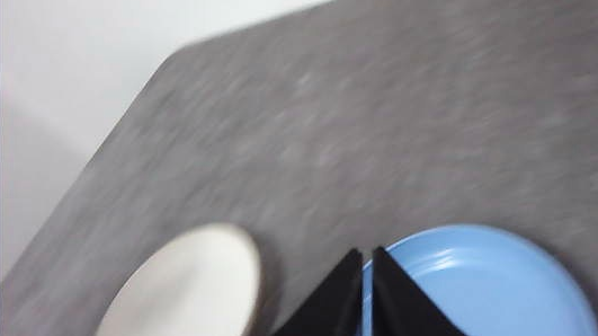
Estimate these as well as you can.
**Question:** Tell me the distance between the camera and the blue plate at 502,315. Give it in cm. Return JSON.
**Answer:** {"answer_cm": 35.7}

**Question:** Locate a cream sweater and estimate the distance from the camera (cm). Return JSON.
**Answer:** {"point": null, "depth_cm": null}

